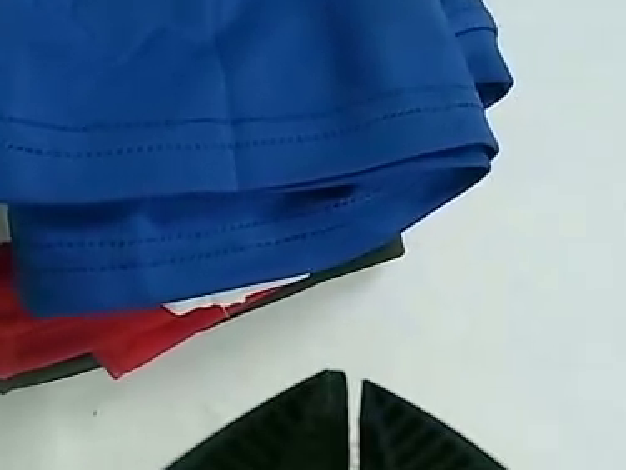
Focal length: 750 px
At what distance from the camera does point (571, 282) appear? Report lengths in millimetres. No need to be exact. Around 298 mm.
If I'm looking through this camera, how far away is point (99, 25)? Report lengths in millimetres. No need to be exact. Its depth is about 195 mm.
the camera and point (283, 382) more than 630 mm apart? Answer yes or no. no
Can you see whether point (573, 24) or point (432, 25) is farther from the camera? Point (573, 24) is further away.
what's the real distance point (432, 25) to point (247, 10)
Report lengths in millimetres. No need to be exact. Around 51 mm, point to point.
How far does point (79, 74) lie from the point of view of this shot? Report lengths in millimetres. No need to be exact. Roughly 189 mm from the viewpoint.
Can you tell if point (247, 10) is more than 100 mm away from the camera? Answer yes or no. yes
